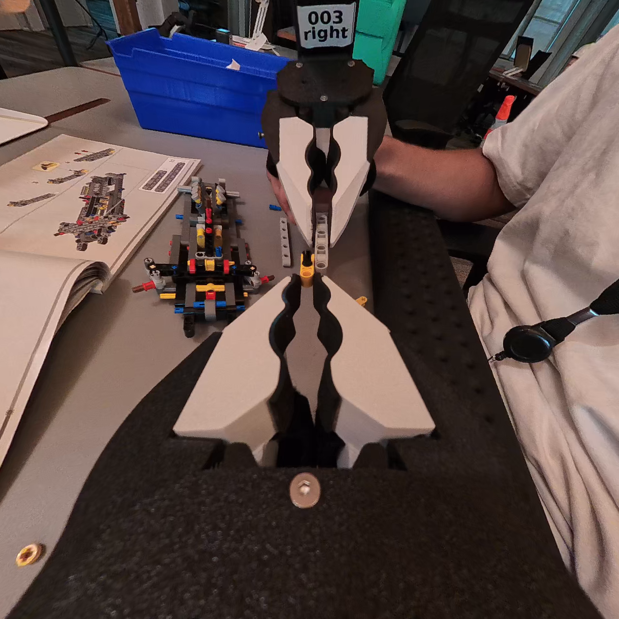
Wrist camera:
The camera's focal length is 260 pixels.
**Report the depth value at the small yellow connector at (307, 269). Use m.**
Estimated at 0.144 m.

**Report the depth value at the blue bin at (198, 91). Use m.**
Estimated at 0.400 m.

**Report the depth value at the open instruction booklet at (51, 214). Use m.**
Estimated at 0.264 m.

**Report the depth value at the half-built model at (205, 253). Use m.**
Estimated at 0.234 m.

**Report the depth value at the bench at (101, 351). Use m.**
Estimated at 0.190 m.

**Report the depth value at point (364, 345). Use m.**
Estimated at 0.091 m.

